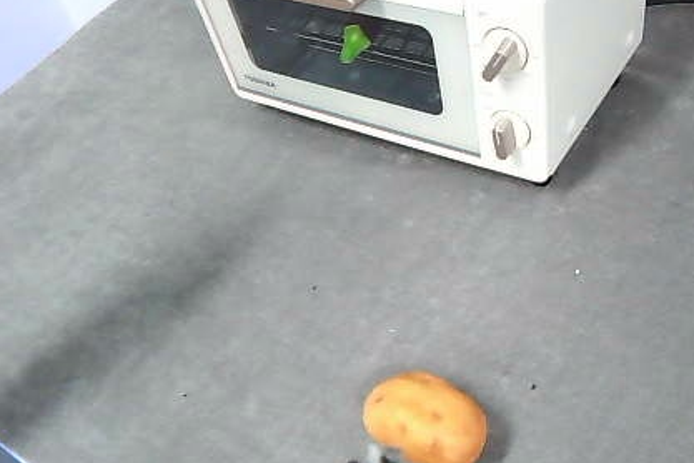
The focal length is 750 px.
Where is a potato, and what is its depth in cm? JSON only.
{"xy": [416, 412], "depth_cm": 50.9}
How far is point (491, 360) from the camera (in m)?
0.58
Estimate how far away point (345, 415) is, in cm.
58.1
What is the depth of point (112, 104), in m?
0.87
